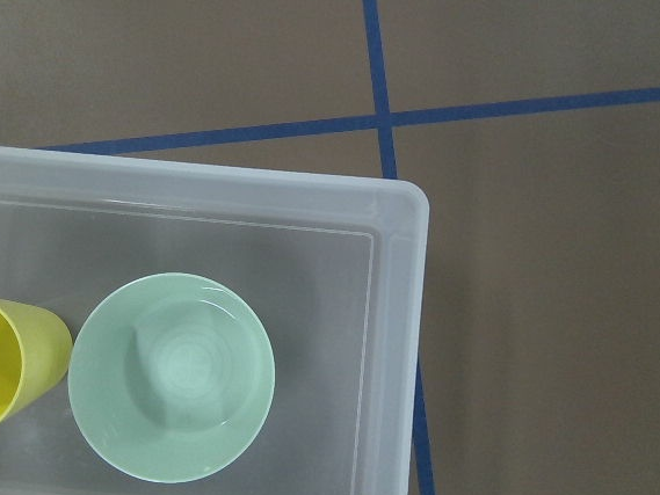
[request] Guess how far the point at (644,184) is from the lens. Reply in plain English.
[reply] I'd say 37.5cm.
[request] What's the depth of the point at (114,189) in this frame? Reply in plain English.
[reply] That's 32.7cm.
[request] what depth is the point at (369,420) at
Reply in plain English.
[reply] It's roughly 35.5cm from the lens.
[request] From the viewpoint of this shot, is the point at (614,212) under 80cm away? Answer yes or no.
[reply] yes
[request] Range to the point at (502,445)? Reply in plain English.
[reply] About 35.7cm from the camera.
